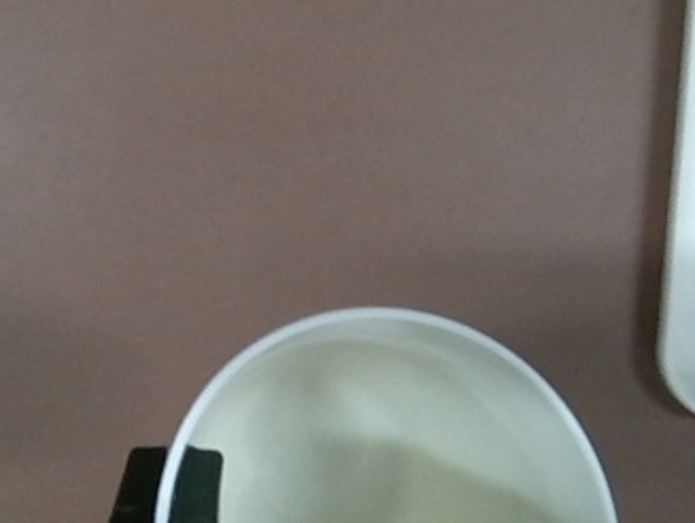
how far away is the point at <35, 368> from the camera in this shot
Tell me briefly.
The camera is 368 millimetres from the point at <35, 368>.
how far away is the point at <487, 222> from the camera in this shot
Tell me briefly.
The camera is 393 millimetres from the point at <487, 222>.
how far away is the point at <279, 5> from the camera in this shot
Tell me briefly.
The camera is 372 millimetres from the point at <279, 5>.
how far away is the point at <213, 173> from the camera in this shot
Tell me briefly.
The camera is 373 millimetres from the point at <213, 173>.
how far away is the point at <543, 509> from the camera in this shot
Tell me briefly.
The camera is 171 millimetres from the point at <543, 509>.
how far away is the point at <245, 117> from the camera in this shot
Tell me briefly.
The camera is 374 millimetres from the point at <245, 117>.
How far into the scene is the point at <441, 52>, counting from the camera? Tell me briefly.
384 millimetres, roughly.
